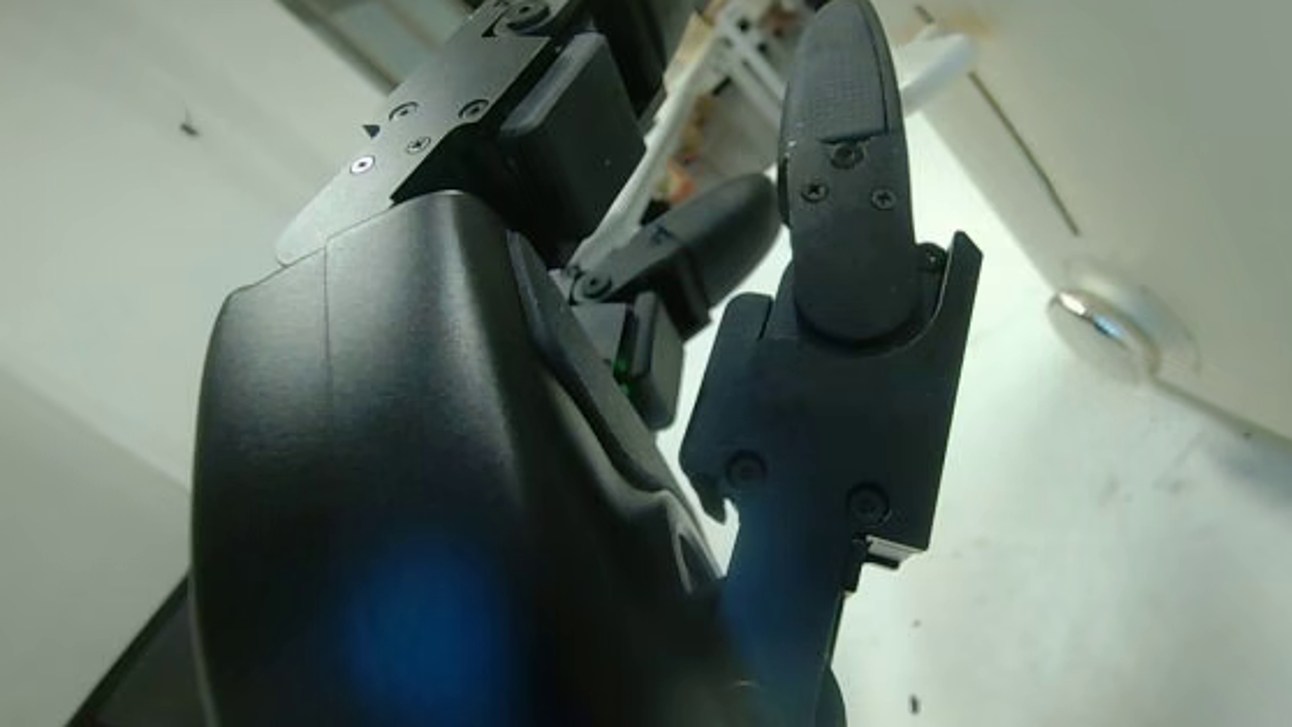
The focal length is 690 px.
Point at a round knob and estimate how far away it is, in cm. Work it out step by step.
Position in the image: (1094, 327)
Endpoints: (1053, 295), (1151, 374)
Size in the image = √((1151 − 1053)² + (374 − 295)²) = 126 px
Actual size ≈ 2.4 cm
Depth = focal length × actual size ÷ size in the image = 690 × 2.4 ÷ 126 = 13.1 cm
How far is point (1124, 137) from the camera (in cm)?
9.7
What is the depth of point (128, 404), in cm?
132.1
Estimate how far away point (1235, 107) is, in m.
0.082
